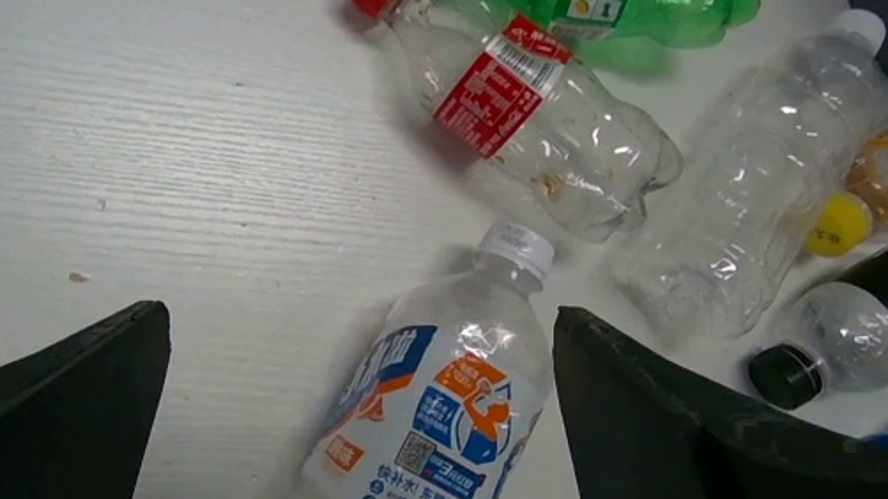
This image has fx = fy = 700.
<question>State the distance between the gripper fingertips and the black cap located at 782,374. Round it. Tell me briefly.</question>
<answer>roughly 0.30 m</answer>
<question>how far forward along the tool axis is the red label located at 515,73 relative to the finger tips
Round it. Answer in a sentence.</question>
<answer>I'd say 0.14 m.</answer>
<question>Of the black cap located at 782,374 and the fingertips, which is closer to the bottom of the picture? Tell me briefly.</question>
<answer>The black cap located at 782,374 is closer to the bottom edge than the fingertips.</answer>
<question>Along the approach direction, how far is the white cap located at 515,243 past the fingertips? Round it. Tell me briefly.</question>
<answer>Around 0.09 m forward.</answer>
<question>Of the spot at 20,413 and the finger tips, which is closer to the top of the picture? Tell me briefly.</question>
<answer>The finger tips are closer to the top edge than the spot at 20,413.</answer>
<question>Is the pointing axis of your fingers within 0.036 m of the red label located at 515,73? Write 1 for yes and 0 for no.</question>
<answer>0</answer>
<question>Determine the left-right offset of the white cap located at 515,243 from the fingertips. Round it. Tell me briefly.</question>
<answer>Should be 0.06 m right.</answer>
